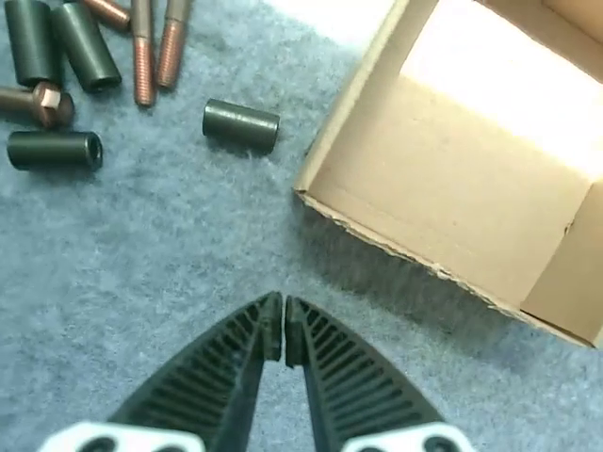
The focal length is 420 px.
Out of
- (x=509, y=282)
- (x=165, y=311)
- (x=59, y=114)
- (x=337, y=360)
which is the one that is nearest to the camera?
(x=337, y=360)

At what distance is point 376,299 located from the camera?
0.736 ft

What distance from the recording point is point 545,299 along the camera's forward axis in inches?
8.77

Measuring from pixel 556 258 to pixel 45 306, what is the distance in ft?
0.860

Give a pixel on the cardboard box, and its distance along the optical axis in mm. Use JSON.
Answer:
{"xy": [452, 188], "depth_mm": 224}

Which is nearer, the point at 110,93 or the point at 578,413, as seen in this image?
the point at 110,93

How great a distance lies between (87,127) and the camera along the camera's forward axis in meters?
0.200

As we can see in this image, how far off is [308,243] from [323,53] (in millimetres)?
95

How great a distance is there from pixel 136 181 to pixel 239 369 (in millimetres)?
139

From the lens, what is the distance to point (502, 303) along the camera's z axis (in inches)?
7.08

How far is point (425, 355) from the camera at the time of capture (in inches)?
9.08

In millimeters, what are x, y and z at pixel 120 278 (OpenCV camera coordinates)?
(-93, 25, 208)

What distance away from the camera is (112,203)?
0.204m

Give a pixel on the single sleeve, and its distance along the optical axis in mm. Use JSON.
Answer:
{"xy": [241, 126], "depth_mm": 197}

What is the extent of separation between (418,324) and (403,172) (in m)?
0.082

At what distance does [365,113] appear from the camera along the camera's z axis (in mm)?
215

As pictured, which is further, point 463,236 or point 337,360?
point 463,236

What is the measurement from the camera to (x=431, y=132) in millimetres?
220

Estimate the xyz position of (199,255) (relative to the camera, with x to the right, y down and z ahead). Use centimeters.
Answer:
(-5.6, 1.4, 21.1)
